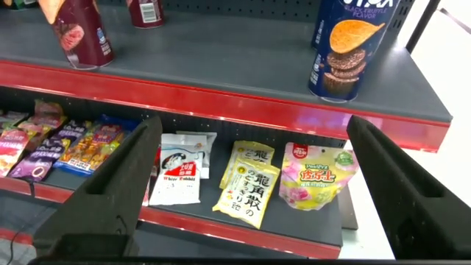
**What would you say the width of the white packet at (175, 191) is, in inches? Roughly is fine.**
Looks like 5 inches.

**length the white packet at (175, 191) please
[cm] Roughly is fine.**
It measures roughly 21 centimeters.

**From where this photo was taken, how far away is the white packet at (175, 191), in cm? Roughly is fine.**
68 centimeters or so.

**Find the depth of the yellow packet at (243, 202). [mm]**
657 millimeters from the camera.

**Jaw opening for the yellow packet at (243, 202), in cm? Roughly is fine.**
Somewhere near 12 centimeters.

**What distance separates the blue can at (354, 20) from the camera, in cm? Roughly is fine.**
That's 25 centimeters.

